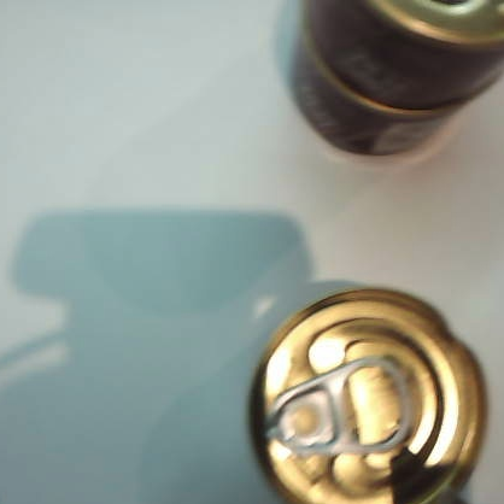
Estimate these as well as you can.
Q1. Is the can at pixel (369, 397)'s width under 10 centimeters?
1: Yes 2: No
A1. 1

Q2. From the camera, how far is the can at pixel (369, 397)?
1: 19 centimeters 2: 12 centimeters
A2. 2

